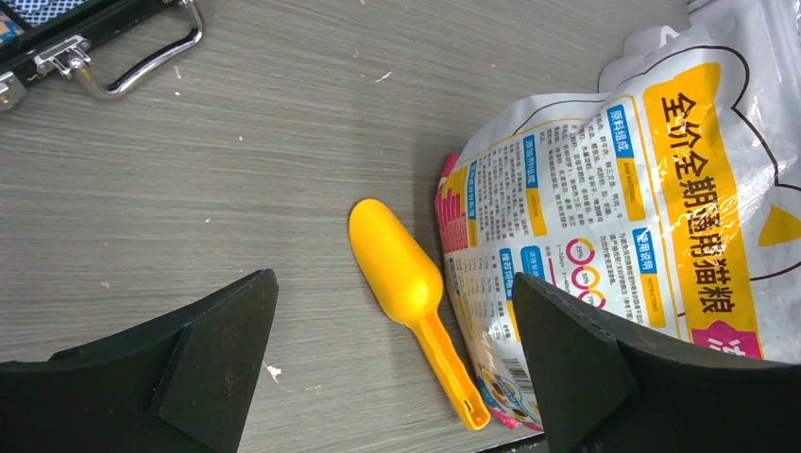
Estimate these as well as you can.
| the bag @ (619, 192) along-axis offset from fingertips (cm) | 10 |
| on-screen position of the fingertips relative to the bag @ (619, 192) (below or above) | below |
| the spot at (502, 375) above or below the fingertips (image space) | below |
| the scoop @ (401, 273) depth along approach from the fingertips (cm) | 11 |
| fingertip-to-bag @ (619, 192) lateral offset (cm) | right: 14 |
